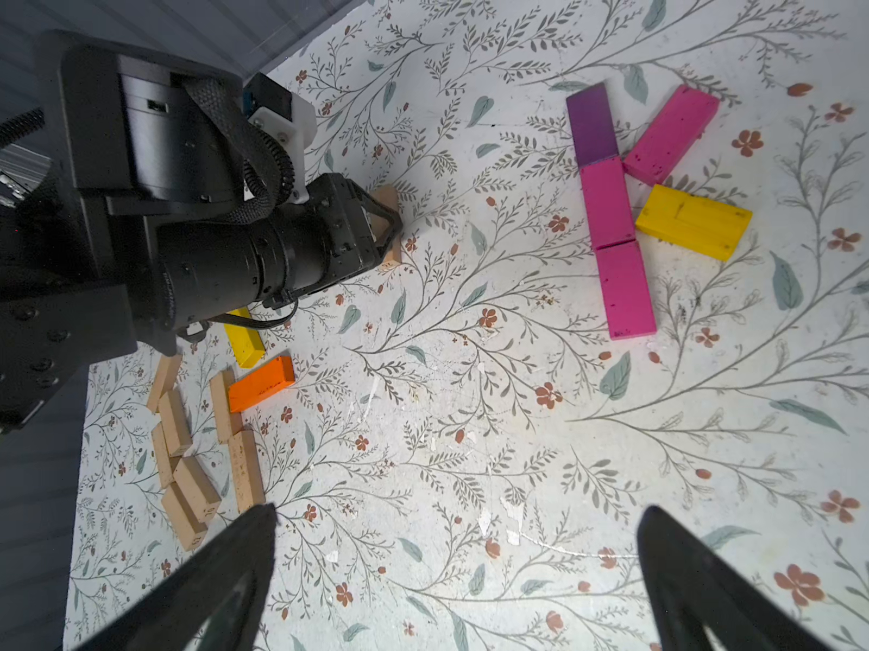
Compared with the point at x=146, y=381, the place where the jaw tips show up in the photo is lower.
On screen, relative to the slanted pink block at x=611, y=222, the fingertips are lower.
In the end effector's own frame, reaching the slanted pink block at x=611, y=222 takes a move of 0.108 meters right, 0.029 meters up and 0.203 meters forward.
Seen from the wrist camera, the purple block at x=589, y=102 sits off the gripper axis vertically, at 0.102 meters up.
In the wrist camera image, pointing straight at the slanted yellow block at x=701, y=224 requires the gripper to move up.
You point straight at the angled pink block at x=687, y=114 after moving 0.155 meters right and 0.094 meters up.
